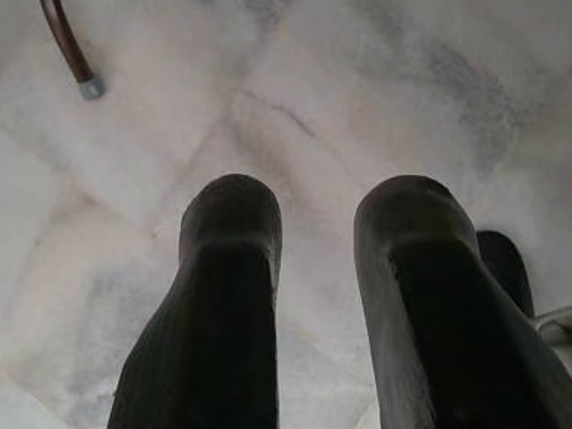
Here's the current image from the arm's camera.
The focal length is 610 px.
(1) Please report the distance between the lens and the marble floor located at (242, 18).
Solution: ~63.1 centimetres
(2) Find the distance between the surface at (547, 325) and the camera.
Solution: ~34.5 centimetres
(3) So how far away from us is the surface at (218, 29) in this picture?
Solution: ~63.5 centimetres
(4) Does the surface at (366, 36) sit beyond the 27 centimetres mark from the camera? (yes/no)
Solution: yes
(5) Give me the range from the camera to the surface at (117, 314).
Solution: ~66.5 centimetres
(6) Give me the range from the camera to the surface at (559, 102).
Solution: ~58.3 centimetres
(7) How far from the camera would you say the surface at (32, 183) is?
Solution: ~67.8 centimetres
